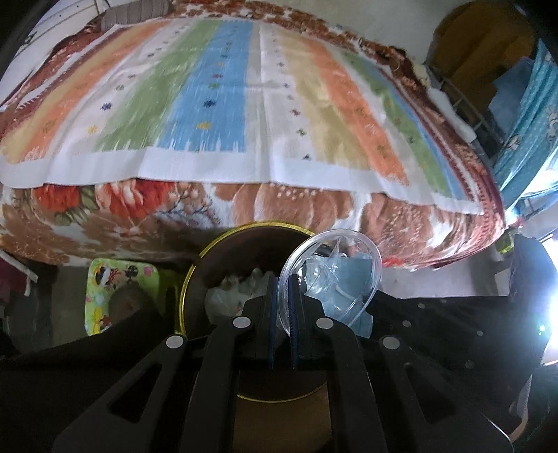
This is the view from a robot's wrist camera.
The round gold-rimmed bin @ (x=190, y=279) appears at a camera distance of two hundred thirty-three millimetres.
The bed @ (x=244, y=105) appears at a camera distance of three hundred one millimetres.
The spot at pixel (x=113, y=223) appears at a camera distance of two hundred twenty-seven millimetres.
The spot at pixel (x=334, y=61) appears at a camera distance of five hundred fifty millimetres.
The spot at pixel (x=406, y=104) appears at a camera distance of six hundred seven millimetres.
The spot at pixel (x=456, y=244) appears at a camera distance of four hundred thirty-seven millimetres.
